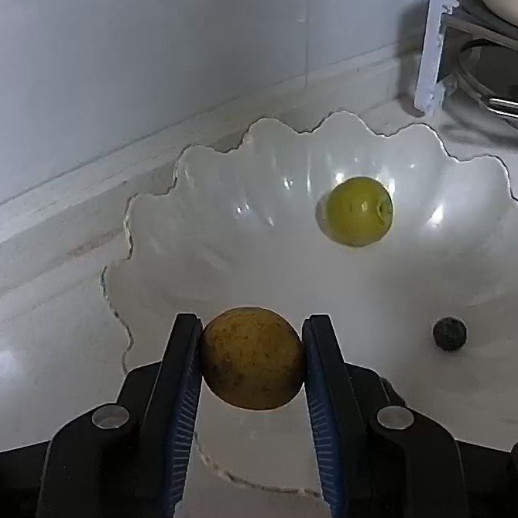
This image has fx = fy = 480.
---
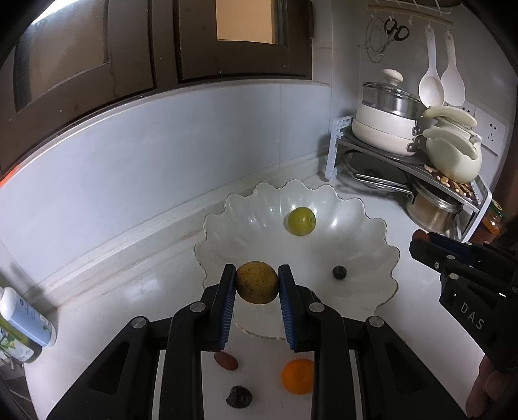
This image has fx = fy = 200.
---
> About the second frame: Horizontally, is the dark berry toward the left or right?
right
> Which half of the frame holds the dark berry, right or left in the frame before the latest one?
right
